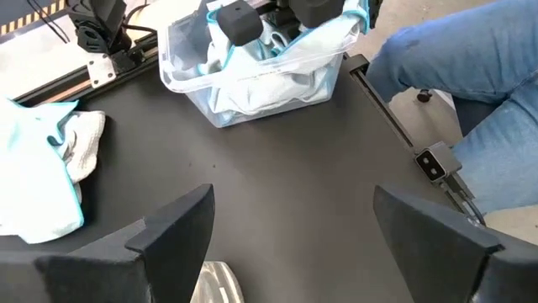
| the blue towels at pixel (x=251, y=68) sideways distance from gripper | left 1.4 in |
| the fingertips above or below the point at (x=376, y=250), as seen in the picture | above |
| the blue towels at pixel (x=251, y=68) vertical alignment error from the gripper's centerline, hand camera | up 1.6 in |
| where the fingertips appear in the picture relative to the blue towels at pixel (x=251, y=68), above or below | below |
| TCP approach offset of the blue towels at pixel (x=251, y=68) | 10.3 in |
